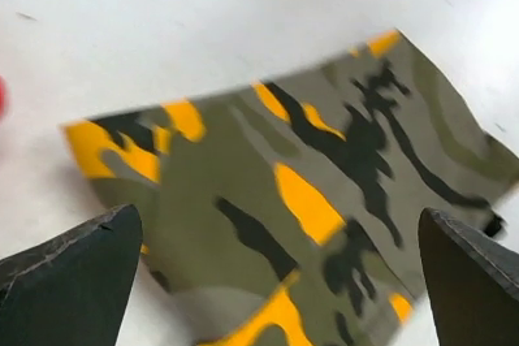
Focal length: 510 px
Along the gripper's pointing direction, the cloth near <281, 193> lies ahead of the fingertips by 15.4 cm.
